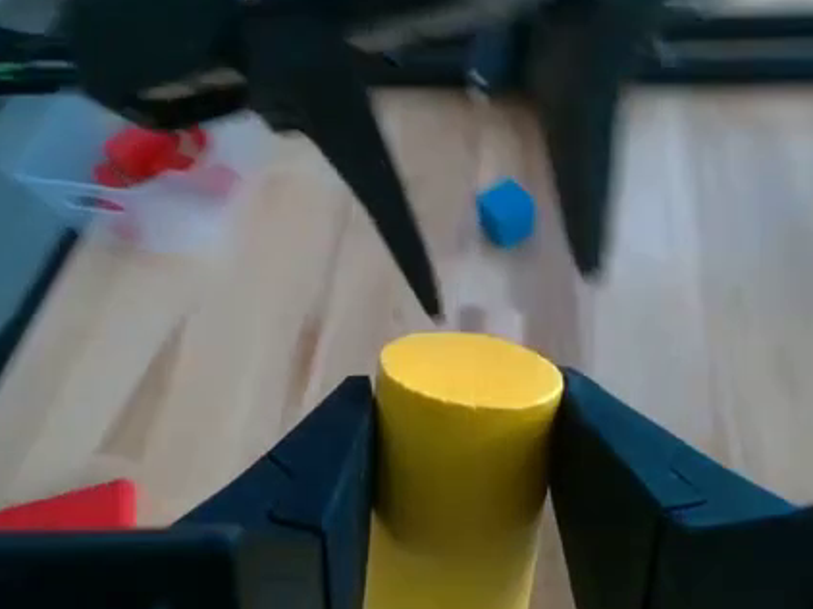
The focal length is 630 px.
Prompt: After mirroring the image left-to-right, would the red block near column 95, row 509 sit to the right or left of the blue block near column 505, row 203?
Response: Right

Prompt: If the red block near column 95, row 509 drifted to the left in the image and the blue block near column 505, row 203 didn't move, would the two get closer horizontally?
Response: No

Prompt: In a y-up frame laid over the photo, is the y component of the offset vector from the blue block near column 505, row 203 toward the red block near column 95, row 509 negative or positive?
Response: Negative

